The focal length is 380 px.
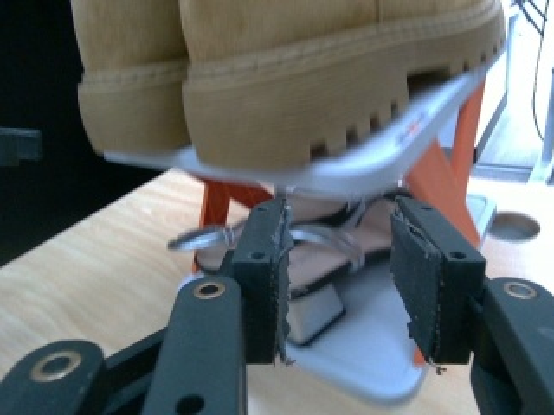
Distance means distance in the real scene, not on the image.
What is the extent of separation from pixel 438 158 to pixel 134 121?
0.170 metres

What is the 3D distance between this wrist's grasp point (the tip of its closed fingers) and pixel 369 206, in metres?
0.292

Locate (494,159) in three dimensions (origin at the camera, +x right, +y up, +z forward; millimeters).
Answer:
(969, 213, 1593)

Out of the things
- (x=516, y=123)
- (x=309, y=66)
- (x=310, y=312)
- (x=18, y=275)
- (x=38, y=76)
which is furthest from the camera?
(x=516, y=123)

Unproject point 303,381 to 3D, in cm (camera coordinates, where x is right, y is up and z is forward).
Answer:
(2.0, -12.5, 26.8)

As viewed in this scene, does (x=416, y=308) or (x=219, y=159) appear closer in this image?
(x=416, y=308)

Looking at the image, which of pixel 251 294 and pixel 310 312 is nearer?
pixel 251 294

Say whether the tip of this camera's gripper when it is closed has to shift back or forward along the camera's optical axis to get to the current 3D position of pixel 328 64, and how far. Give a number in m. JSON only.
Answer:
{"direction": "forward", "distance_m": 0.039}

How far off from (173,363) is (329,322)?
0.808ft

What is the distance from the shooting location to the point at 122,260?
0.469 m

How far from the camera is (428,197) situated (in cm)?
20.0

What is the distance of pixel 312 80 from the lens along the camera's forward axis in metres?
0.150

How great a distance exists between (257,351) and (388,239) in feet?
0.857

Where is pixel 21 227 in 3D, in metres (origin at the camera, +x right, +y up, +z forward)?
(-0.684, -0.054, 1.066)

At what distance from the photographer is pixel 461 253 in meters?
0.073

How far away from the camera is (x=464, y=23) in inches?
7.72

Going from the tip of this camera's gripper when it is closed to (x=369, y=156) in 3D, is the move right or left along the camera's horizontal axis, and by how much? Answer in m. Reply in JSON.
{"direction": "right", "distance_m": 0.021}

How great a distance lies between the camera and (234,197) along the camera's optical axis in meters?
0.412

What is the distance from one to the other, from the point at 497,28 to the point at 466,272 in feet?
0.735

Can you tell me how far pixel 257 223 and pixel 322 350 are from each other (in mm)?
209

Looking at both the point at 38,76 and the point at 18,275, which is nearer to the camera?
the point at 18,275

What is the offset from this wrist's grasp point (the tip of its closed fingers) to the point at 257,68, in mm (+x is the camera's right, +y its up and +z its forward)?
(-26, 63, 38)

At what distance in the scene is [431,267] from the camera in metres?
0.076

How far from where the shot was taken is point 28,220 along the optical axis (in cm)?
107.7

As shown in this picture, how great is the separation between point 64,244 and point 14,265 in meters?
0.063

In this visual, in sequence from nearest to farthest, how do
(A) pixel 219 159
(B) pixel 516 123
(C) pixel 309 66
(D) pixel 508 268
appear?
(C) pixel 309 66, (A) pixel 219 159, (D) pixel 508 268, (B) pixel 516 123

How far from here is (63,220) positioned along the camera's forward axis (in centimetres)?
115.5
